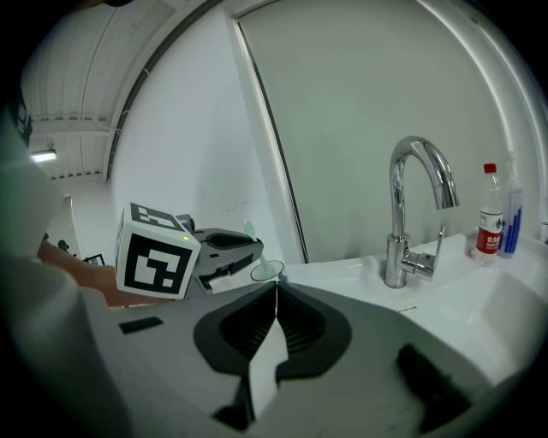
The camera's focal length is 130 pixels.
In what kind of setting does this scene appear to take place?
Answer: The scene appears to take place at a white washbasin beneath a large mirror or panel.
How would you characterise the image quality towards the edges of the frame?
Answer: The edges are curved and darkened, as is typical of a wide-angle fisheye lens.
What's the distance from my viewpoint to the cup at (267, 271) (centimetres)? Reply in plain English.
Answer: Its depth is about 26.9 centimetres.
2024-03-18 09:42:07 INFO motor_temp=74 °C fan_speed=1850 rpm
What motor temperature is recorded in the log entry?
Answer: The recorded motor temperature is 74 °C.
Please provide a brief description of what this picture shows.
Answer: The picture shows a gripper in the foreground, with a second gripper bearing a black-and-white marker near a cup, beside a sink with a chrome faucet and bottles.
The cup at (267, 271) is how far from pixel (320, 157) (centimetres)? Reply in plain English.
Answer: roughly 39.7 centimetres
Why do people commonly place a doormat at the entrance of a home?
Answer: People use a doormat so that dirt and moisture can be wiped from shoes before entering.
